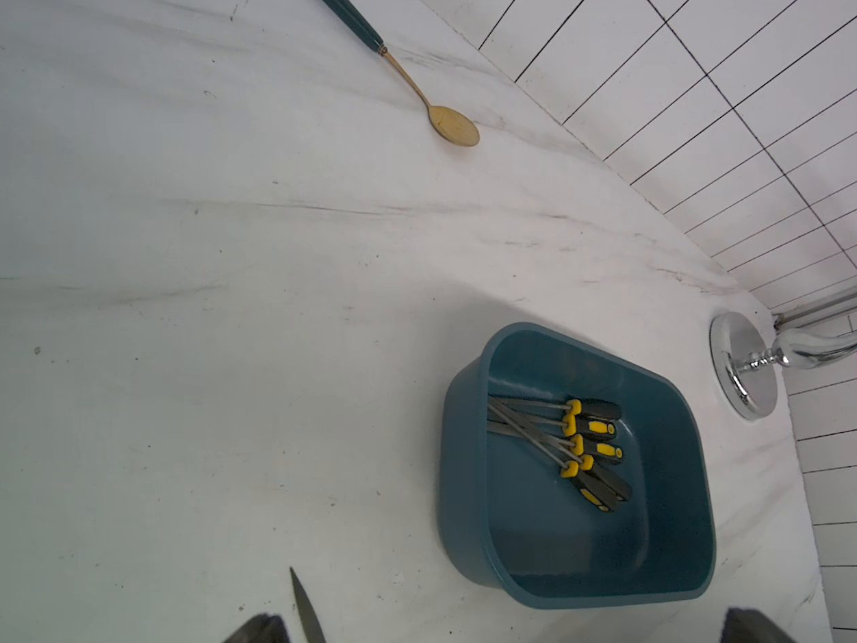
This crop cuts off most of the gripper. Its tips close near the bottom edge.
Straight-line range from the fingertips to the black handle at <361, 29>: 42.5 centimetres.
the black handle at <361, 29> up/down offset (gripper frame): 14.9 centimetres up.
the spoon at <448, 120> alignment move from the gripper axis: 3.6 centimetres left and 8.8 centimetres up.
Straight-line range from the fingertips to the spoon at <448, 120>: 40.7 centimetres.
